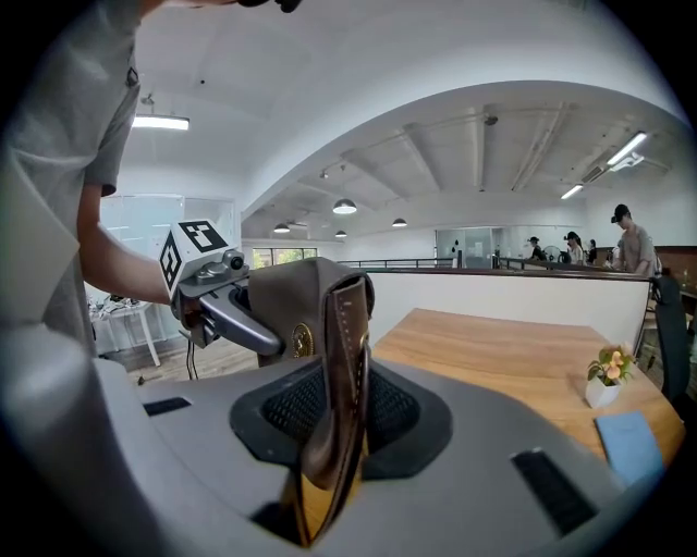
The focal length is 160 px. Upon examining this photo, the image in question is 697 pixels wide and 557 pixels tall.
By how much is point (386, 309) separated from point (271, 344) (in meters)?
1.028

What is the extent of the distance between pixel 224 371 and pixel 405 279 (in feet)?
6.575

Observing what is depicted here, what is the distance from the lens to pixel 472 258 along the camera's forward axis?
5.325 meters

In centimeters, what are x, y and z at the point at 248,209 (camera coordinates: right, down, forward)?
(-192.5, -124.5, 274.5)

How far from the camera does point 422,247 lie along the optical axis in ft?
19.430

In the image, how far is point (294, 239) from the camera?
576.2 cm

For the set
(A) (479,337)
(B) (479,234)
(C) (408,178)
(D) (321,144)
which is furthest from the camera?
(B) (479,234)

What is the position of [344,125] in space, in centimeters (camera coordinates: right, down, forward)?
(-4.5, -133.8, 118.1)

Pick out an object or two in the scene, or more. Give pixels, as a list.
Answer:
- leather (343, 338)

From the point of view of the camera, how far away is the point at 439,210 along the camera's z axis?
543.2 cm

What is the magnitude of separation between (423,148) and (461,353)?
457.1 centimetres

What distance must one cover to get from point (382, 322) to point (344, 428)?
1.076 meters

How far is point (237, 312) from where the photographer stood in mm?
148

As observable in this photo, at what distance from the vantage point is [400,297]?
1016 millimetres

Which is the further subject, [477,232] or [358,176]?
[477,232]

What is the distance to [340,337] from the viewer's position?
9.2 cm

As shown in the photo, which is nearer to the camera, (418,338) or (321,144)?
(418,338)

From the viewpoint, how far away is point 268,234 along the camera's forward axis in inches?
205.20
